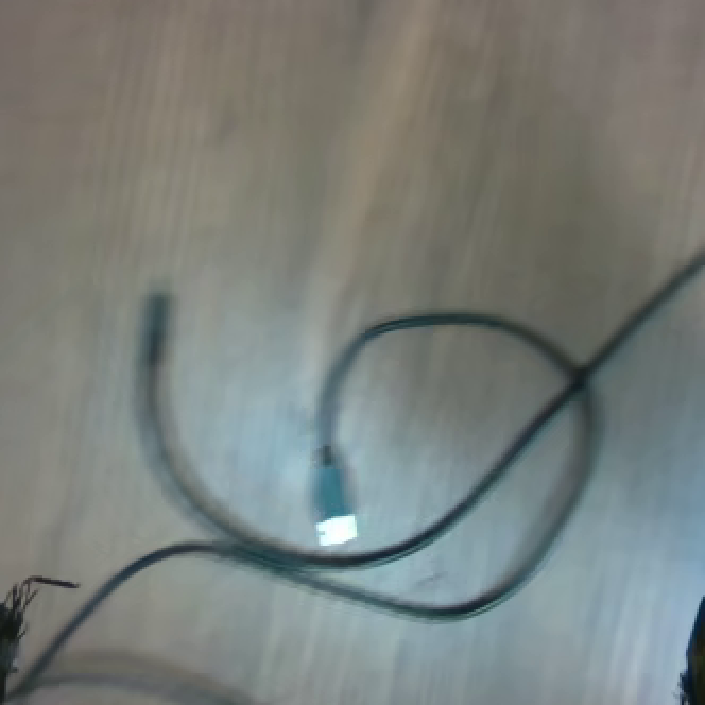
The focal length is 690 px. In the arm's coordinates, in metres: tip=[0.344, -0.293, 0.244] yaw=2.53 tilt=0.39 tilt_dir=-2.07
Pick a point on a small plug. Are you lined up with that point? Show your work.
Small plug: at (334, 514)
Where the gripper would land: (383, 423)
Offset right in the picture: about -0.024 m
Offset up in the picture: about -0.047 m
Picture right, in the arm's axes = (cos(yaw), sin(yaw)) = (cos(2.53), sin(2.53)) = (-0.819, 0.574)
Picture up, in the arm's axes = (-sin(yaw), cos(yaw)) = (-0.574, -0.819)
Move = offset right * picture right + offset up * picture up = -0.024 * (-0.819, 0.574) + (-0.047) * (-0.574, -0.819) = (0.047, 0.025) m
New position = tip + move = (0.344, -0.293) + (0.047, 0.025) = (0.391, -0.268) m
Distance to move = sqrt(0.047^2 + 0.025^2) = 0.053 m
Lined up (within 0.02 m)? 0.053 >= 0.02, so no
